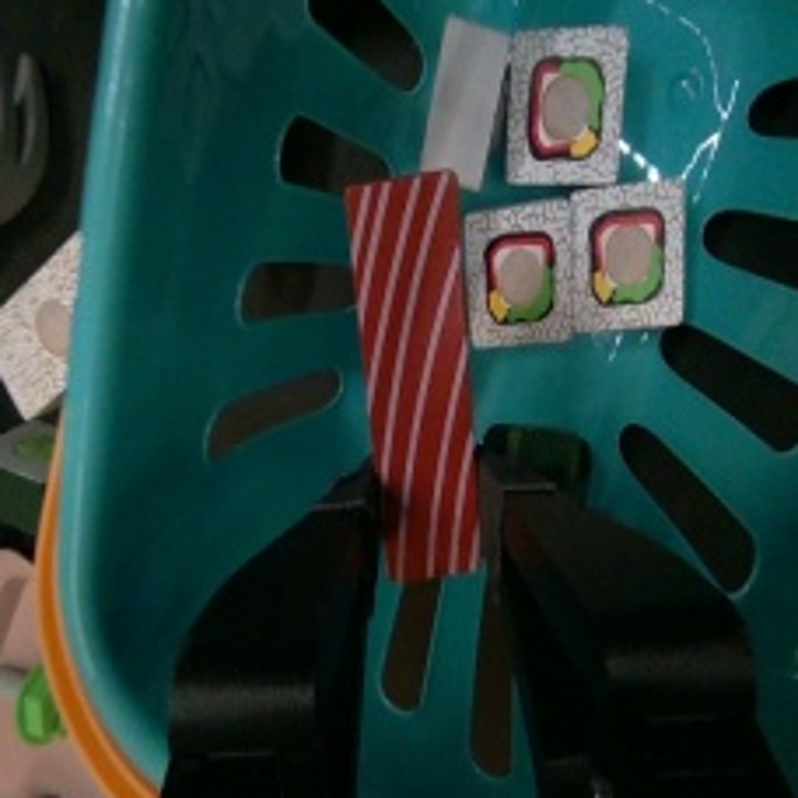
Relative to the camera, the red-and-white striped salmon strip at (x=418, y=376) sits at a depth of 12.7 cm.
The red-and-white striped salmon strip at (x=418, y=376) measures 2.3 cm across.
